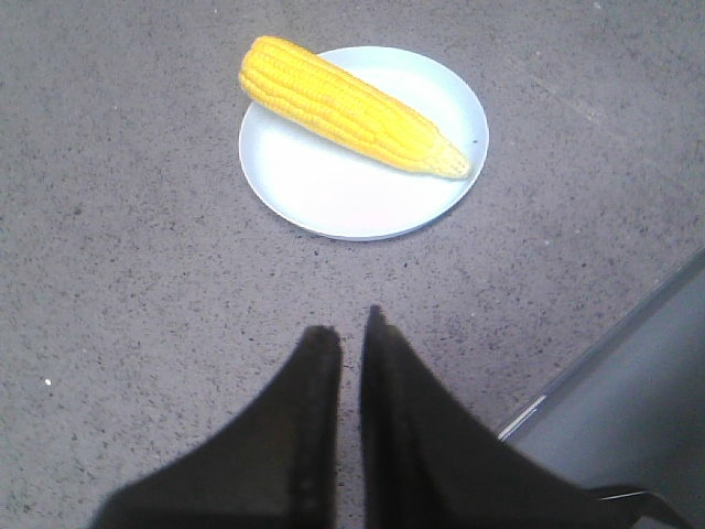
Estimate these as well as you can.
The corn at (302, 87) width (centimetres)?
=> 4.5cm
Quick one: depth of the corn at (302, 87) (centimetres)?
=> 37.8cm
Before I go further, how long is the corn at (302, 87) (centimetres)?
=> 18.0cm
